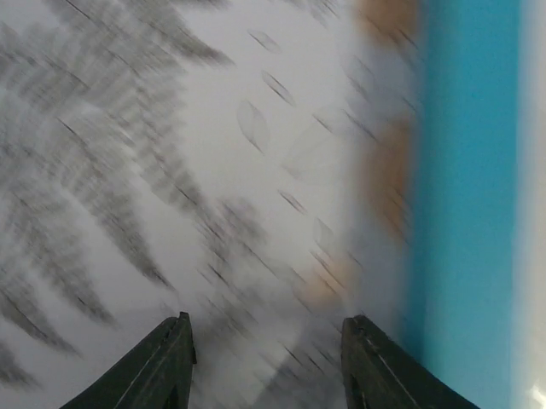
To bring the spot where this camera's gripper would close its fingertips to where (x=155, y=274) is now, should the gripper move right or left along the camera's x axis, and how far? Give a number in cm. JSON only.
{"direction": "left", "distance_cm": 3.1}

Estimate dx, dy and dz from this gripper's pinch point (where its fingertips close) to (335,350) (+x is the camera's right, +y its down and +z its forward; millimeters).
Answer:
(18, 5, 5)

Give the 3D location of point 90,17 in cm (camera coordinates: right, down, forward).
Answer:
(-5.6, -5.7, 10.9)

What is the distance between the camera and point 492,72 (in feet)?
0.33

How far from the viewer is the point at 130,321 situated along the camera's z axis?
3.90 inches

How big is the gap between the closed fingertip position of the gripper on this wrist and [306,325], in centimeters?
1.2

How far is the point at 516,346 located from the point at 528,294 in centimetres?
1.7

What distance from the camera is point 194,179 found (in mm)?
104

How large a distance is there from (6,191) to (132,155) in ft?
0.12

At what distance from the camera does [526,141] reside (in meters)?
0.11

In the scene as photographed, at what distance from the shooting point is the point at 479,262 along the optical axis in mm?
95

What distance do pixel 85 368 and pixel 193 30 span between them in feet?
0.33

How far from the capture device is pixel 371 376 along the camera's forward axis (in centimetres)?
7.1

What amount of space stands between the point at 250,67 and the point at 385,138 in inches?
1.75

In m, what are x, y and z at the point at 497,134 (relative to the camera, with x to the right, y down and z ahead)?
(0.059, -0.019, 0.099)

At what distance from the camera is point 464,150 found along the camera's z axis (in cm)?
9.8

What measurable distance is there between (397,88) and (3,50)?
0.12 meters

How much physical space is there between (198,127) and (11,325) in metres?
0.07

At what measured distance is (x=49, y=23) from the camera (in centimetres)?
10.8

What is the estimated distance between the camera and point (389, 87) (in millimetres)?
109

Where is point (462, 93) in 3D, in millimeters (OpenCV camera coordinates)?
(50, -29, 99)
